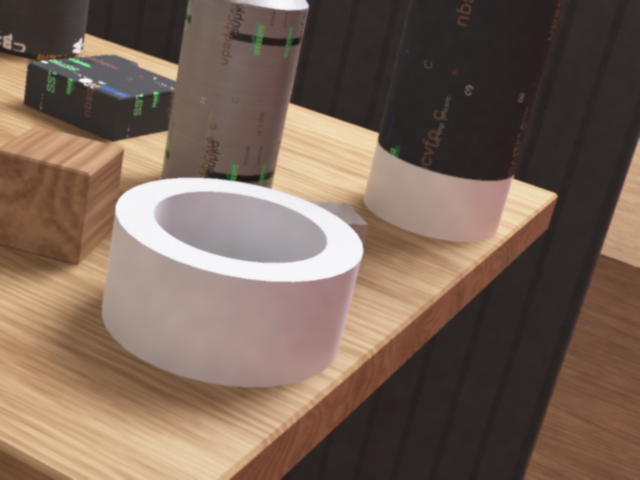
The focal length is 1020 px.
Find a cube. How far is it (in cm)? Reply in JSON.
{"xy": [58, 193], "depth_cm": 46.5}
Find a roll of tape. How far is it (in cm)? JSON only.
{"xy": [226, 298], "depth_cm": 39.1}
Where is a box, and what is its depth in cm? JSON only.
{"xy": [101, 95], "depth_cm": 64.5}
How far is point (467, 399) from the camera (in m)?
1.13
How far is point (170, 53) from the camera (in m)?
1.19
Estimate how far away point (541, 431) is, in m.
2.27
